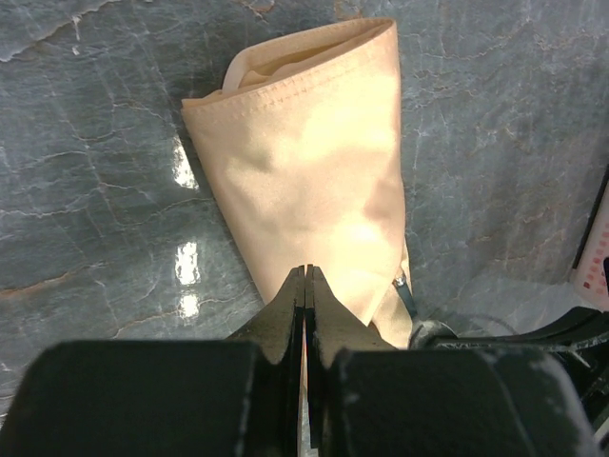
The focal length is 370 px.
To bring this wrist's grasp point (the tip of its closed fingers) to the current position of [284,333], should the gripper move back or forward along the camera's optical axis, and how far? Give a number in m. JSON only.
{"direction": "back", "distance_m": 0.065}

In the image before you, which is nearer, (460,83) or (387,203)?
(387,203)

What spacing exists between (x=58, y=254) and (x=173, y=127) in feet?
0.21

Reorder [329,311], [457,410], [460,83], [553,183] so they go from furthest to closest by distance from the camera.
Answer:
[553,183] → [460,83] → [329,311] → [457,410]

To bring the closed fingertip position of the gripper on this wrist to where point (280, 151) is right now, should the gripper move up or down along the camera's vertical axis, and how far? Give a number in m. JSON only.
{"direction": "up", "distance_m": 0.049}

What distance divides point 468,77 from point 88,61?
0.695ft

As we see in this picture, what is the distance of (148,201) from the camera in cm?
15.0

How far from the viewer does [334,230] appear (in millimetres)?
169

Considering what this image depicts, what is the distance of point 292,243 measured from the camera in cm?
16.6

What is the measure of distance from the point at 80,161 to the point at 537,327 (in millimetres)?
494

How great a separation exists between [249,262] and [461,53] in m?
0.18

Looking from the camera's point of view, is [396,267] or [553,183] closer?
[396,267]

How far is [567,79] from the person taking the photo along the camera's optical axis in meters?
0.31

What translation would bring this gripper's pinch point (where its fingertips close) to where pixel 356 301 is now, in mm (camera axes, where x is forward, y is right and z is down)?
(40, 25, 18)

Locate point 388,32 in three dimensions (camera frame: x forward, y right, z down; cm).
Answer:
(14.3, 3.0, -7.6)

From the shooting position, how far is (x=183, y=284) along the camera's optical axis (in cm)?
16.9

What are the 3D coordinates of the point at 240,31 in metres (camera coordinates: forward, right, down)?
(0.149, -0.028, -0.080)

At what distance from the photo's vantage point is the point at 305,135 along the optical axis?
147mm

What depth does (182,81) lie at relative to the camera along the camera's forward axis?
14.3 centimetres

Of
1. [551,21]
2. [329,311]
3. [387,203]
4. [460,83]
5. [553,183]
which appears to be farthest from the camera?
[553,183]

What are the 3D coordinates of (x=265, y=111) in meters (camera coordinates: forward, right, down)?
(0.136, -0.016, -0.043)

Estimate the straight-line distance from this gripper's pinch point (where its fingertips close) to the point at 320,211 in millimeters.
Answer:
31

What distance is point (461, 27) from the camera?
21.8 centimetres

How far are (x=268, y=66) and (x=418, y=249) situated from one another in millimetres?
164

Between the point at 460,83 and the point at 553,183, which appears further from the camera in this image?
the point at 553,183

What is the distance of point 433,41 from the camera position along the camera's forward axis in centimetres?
20.9

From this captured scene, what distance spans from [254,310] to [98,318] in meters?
0.07
